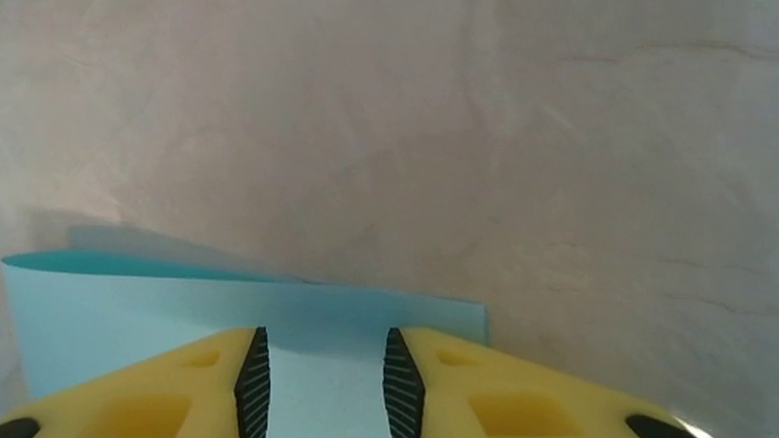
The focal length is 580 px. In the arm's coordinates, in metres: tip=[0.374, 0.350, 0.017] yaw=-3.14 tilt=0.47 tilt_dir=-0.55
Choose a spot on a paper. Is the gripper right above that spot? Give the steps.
Paper: pixel (93, 312)
Spot straight below the gripper: (339, 341)
Gap right in the image ≈ -0.054 m
Gap up in the image ≈ -0.005 m, after correcting for the viewing angle (in raw pixels, the point is above the landing spot)
Image right, in the arm's axes = (cos(yaw), sin(yaw)) = (cos(-3.14), sin(-3.14)) = (-1.000, -0.002)
Image up, in the arm's axes = (-sin(yaw), cos(yaw)) = (0.002, -1.000)
Move = gap right * image right + gap up * image up = -0.054 * (-1.000, -0.002) + (-0.005) * (0.002, -1.000) = (0.054, 0.005) m
Target = tip + move = (0.374, 0.350) + (0.054, 0.005) = (0.428, 0.355) m
Length of the move = sqrt(0.054^2 + 0.005^2) = 0.054 m
Lined up (within 0.02 m)? 0.054 >= 0.02, so no
